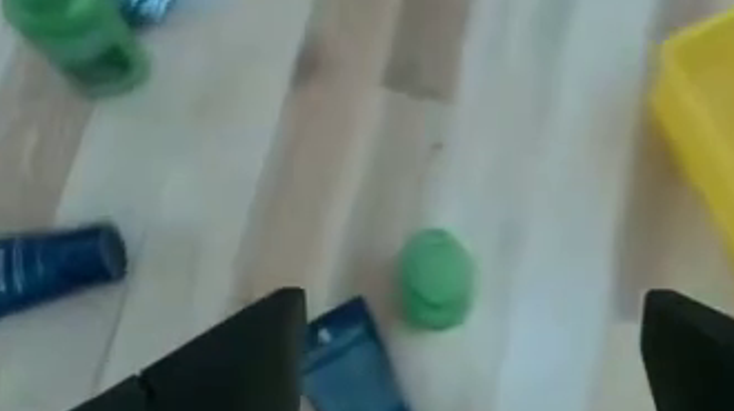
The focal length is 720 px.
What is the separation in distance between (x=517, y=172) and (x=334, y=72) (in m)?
0.105

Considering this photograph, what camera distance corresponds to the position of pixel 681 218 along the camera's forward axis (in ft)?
1.161

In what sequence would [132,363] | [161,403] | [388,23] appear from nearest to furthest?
[161,403] → [132,363] → [388,23]

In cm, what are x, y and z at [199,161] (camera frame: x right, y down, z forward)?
(-8.1, -2.2, 35.3)

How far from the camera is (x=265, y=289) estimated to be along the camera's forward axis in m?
0.341

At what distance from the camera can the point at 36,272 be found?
319 millimetres

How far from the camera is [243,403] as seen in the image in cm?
7.9

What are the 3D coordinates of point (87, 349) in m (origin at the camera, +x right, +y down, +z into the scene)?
(-0.125, 0.065, 0.332)

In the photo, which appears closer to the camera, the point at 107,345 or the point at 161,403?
the point at 161,403

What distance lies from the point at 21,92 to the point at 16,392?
0.141 meters

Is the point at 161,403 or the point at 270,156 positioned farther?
the point at 270,156

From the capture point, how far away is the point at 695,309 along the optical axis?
94mm

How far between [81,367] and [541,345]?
8.31 inches

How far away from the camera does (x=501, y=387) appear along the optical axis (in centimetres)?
33.4

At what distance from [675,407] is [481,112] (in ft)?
0.919

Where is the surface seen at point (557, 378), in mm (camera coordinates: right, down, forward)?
(90, 82, 335)

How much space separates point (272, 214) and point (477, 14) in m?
0.149

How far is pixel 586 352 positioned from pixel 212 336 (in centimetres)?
28.4

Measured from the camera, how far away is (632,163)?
0.360m

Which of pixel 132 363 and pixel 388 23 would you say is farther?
pixel 388 23

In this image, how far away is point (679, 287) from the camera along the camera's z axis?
0.347m

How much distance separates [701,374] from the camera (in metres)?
0.085

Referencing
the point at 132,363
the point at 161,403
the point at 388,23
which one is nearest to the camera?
the point at 161,403
